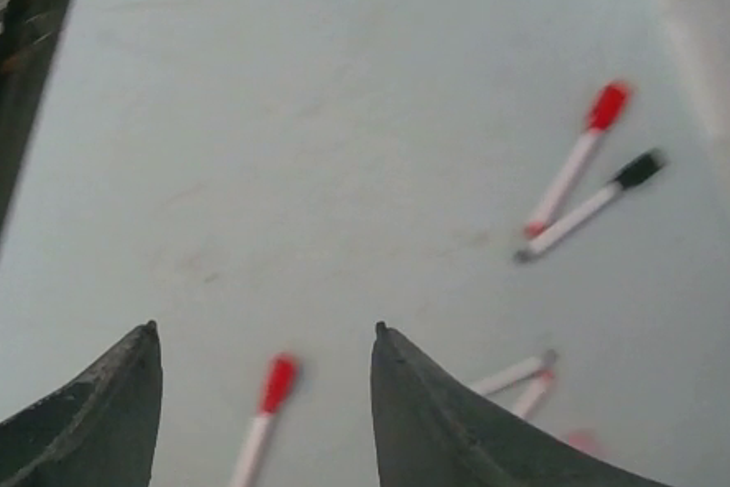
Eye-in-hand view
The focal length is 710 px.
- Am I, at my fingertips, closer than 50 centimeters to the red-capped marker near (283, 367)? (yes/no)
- yes
